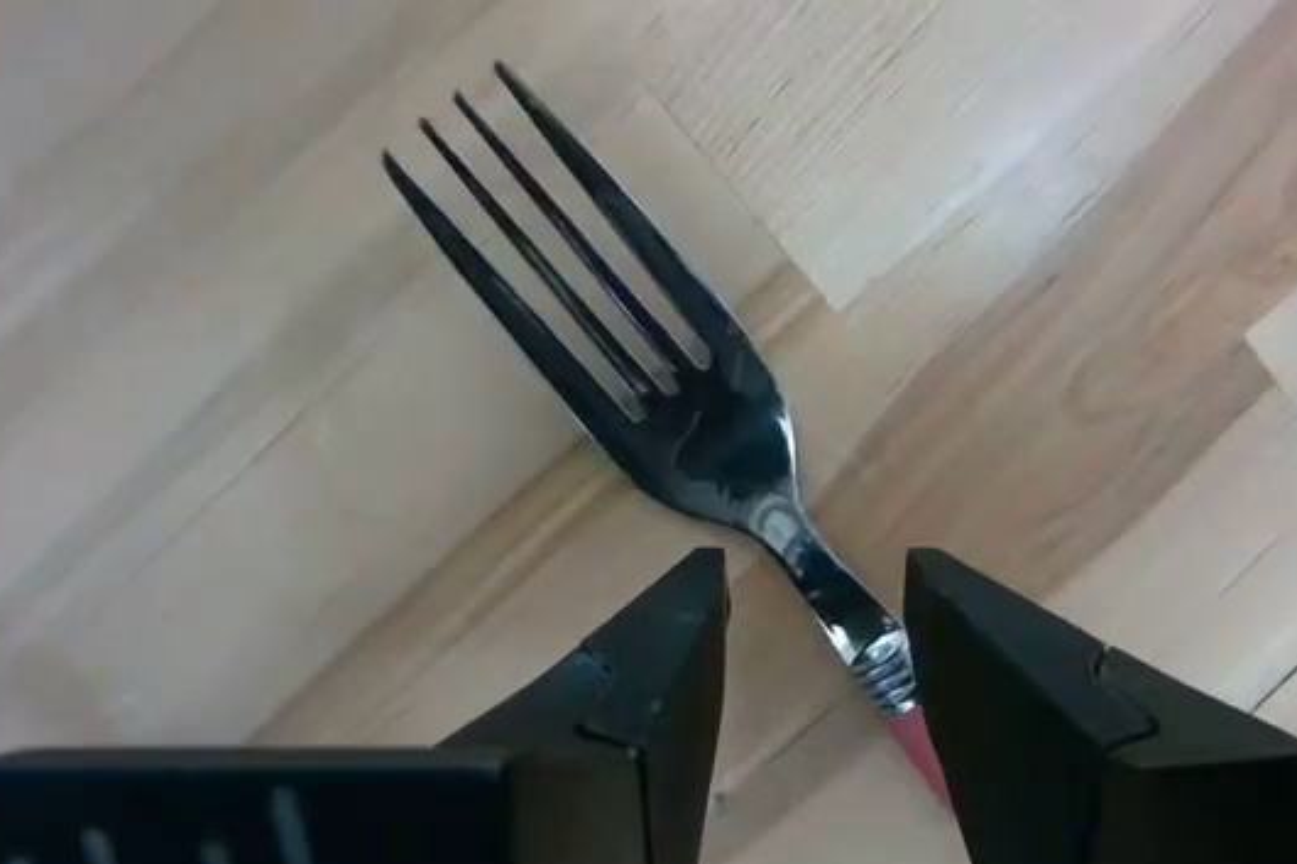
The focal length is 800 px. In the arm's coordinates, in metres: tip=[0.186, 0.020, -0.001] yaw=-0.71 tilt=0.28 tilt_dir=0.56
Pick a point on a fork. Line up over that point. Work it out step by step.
Fork: pixel (703, 451)
Spot straight below the gripper: (814, 567)
Gap right in the image ~ -0.016 m
Gap up in the image ~ 0.018 m
Image right, in the arm's axes = (cos(yaw), sin(yaw)) = (cos(-0.71), sin(-0.71)) = (0.758, -0.652)
Image up, in the arm's axes = (-sin(yaw), cos(yaw)) = (0.652, 0.758)
Move = gap right * image right + gap up * image up = -0.016 * (0.758, -0.652) + 0.018 * (0.652, 0.758) = (0.000, 0.024) m
Target = tip + move = (0.186, 0.020) + (0.000, 0.024) = (0.186, 0.044) m
Distance to move = sqrt(0.000**2 + 0.024**2) = 0.024 m
Lined up before moving (within 0.02 m)? 0.024 >= 0.02, so no
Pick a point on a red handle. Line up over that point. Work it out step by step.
Red handle: pixel (909, 742)
Spot straight below the gripper: (814, 567)
Gap right in the image ~ 0.016 m
Gap up in the image ~ -0.030 m
Image right, in the arm's axes = (cos(yaw), sin(yaw)) = (cos(-0.71), sin(-0.71)) = (0.758, -0.652)
Image up, in the arm's axes = (-sin(yaw), cos(yaw)) = (0.652, 0.758)
Move = gap right * image right + gap up * image up = 0.016 * (0.758, -0.652) + (-0.030) * (0.652, 0.758) = (-0.007, -0.033) m
Target = tip + move = (0.186, 0.020) + (-0.007, -0.033) = (0.179, -0.013) m
Distance to move = sqrt((-0.007)**2 + (-0.033)**2) = 0.034 m
Lined up before moving (within 0.02 m)? 0.034 >= 0.02, so no
